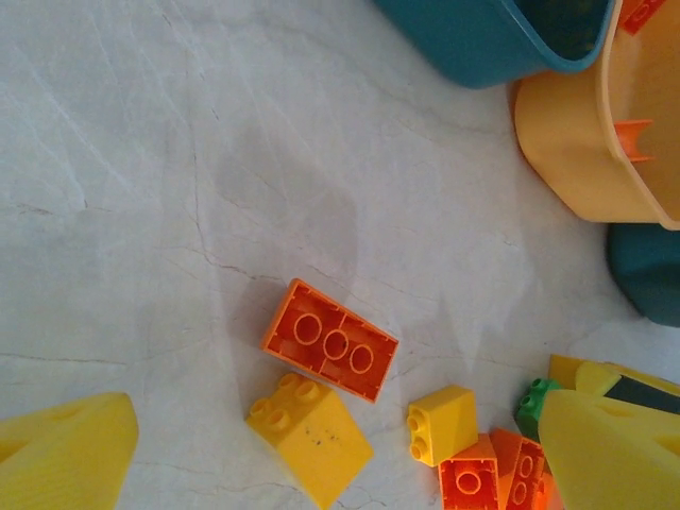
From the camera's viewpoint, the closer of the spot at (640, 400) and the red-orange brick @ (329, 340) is the red-orange brick @ (329, 340).
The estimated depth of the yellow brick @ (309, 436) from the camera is 6.3 inches.
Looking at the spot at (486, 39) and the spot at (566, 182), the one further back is the spot at (566, 182).
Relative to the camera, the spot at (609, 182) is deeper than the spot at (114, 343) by 4.4 inches.
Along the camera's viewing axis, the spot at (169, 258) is 6.4 inches out.
